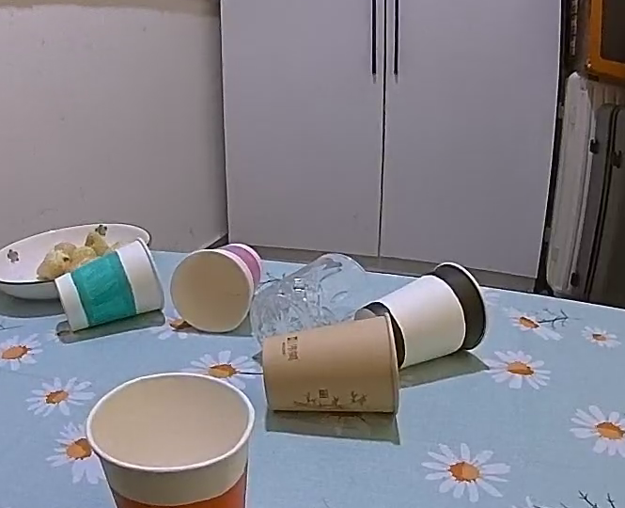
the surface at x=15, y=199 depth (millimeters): 1009
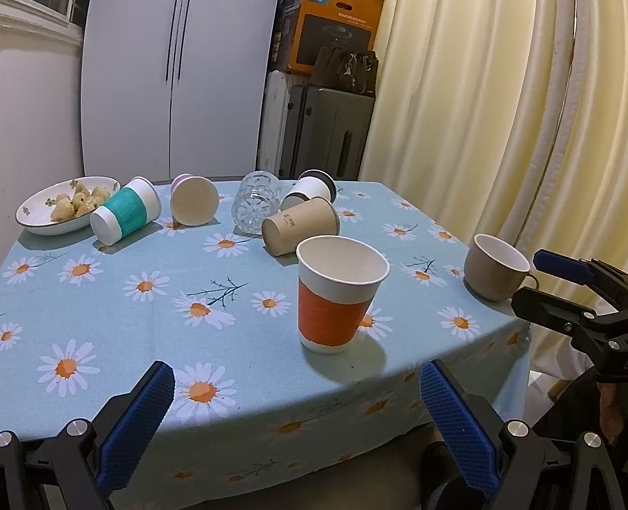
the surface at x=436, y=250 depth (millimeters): 518
